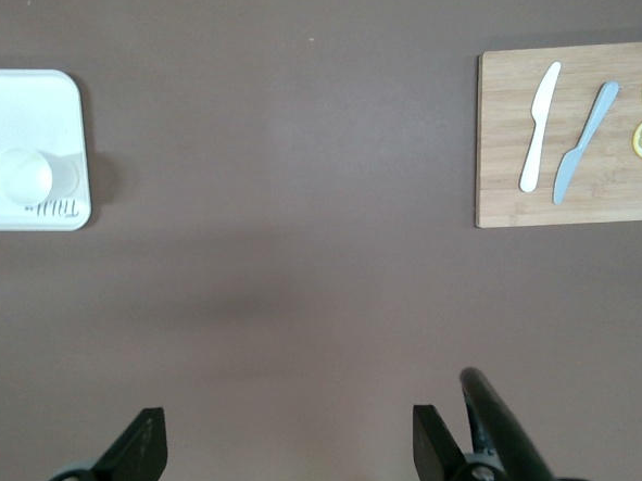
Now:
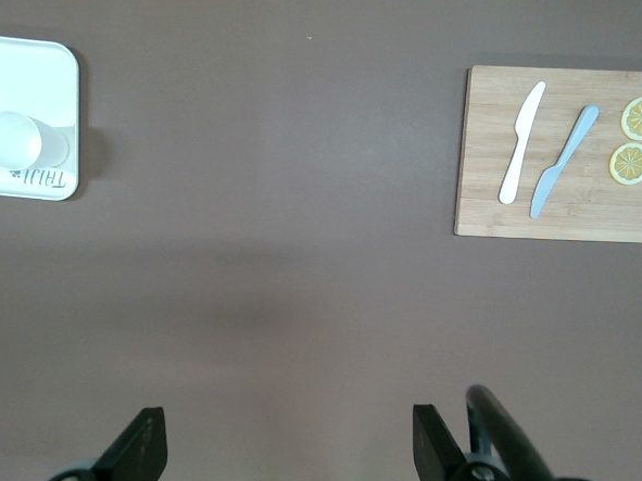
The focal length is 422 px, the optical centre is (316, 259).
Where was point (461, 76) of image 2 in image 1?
[471, 64]
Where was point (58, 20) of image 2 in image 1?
[53, 46]
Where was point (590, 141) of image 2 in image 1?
[611, 119]
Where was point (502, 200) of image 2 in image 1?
[523, 188]
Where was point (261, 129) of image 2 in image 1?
[270, 138]
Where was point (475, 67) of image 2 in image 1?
[485, 54]
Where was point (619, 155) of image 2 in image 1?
out of view
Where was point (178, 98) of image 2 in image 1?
[183, 114]
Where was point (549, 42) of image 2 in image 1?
[561, 19]
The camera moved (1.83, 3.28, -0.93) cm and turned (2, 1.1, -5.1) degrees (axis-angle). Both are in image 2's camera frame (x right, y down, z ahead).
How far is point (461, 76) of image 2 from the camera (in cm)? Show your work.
In image 1: (471, 64)
Lens distortion: small
With the camera's turn undone = (471, 64) rotated by (-2, -1.1, 5.1) degrees = (475, 97)
Disparity in y = 97 - 76 = 21 px
Pixels from centre = 97 - 259 = -162 px
Depth = (focal length · move down - pixels from centre · move ahead) / disparity = (422 · 3.28 - (-162) · (-0.93)) / 21 = (1384.16 - 150.66) / 21 = 1233.5 / 21 = 58.7 cm
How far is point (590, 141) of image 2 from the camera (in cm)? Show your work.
In image 1: (611, 119)
Lens distortion: small
With the camera's turn undone = (611, 119) rotated by (-2, -1.1, 5.1) degrees = (607, 163)
Disparity in y = 163 - 141 = 22 px
Pixels from centre = 163 - 259 = -96 px
Depth = (focal length · move down - pixels from centre · move ahead) / disparity = (422 · 3.28 - (-96) · (-0.93)) / 22 = (1384.16 - 89.28) / 22 = 1294.88 / 22 = 58.9 cm
